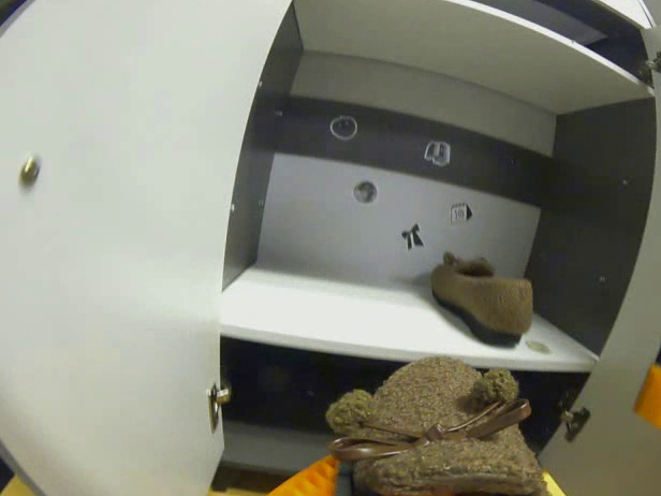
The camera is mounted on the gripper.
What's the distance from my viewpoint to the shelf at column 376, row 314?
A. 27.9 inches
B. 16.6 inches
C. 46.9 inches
B.

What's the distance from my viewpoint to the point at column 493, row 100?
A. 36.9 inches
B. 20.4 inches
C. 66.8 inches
B.

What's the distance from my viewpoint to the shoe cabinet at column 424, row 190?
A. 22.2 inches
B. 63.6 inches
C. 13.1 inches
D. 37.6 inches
A.

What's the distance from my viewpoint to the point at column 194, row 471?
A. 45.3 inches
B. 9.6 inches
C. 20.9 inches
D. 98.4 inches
B.

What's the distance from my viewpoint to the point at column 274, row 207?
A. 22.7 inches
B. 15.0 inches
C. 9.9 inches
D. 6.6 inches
A.

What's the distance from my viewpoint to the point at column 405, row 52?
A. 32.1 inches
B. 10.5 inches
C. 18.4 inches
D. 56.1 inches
C.

